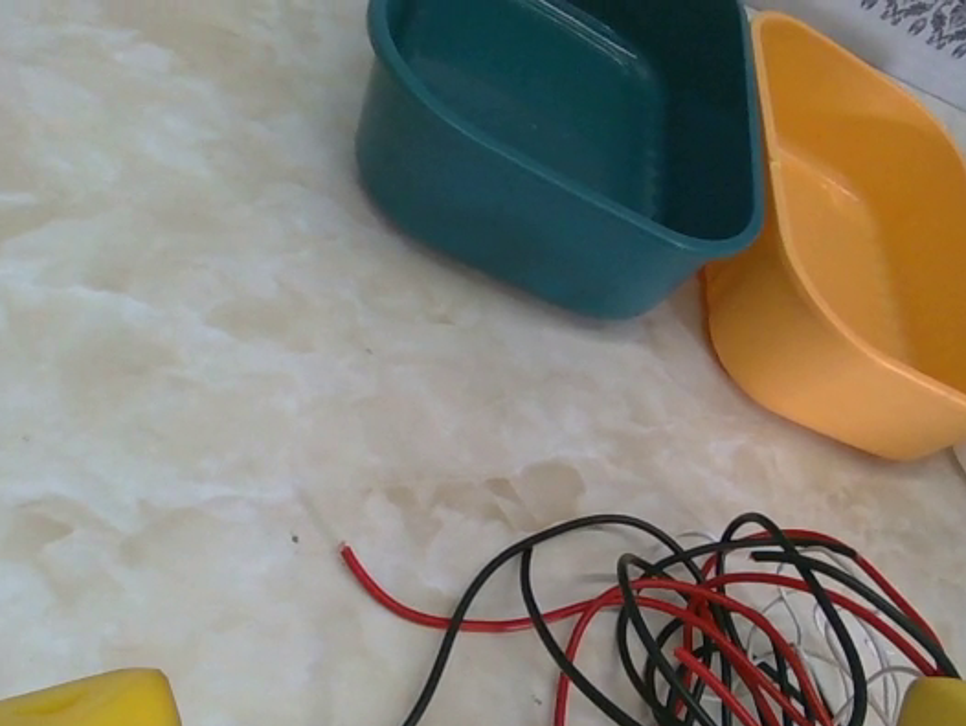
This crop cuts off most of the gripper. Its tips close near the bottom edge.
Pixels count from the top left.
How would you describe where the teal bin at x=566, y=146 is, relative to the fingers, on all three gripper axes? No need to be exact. Right by 14 millimetres; up by 49 millimetres; forward by 315 millimetres
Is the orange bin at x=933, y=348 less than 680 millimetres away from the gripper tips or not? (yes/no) Yes
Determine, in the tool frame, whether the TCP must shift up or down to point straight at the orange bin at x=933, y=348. Down
